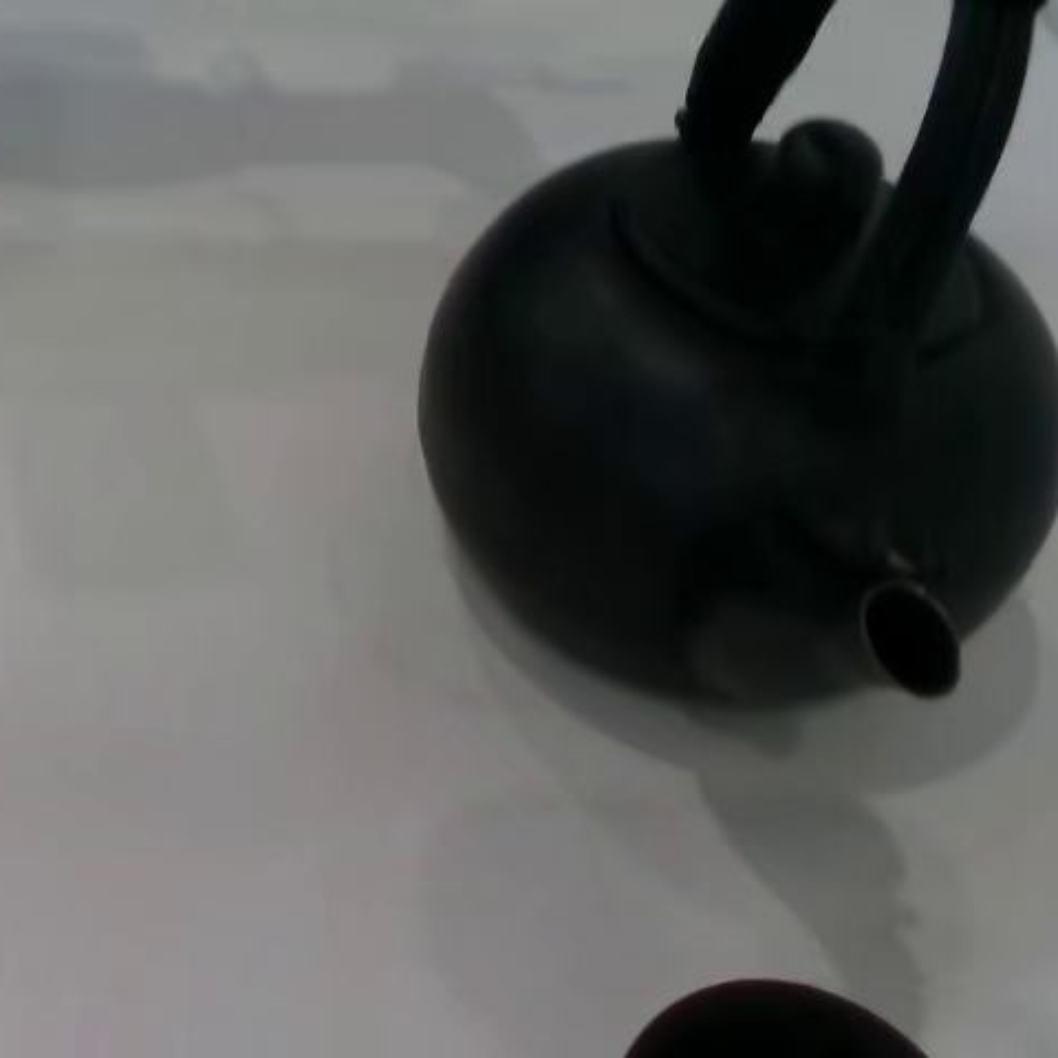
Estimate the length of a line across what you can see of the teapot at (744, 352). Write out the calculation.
Physical size ≈ 12.2 cm
Edge pixels: (426, 352), (1056, 352)
Apparent size = 1056 − 426 = 630 px
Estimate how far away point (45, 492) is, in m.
0.30
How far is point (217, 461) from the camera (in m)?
0.31
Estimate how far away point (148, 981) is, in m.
0.22
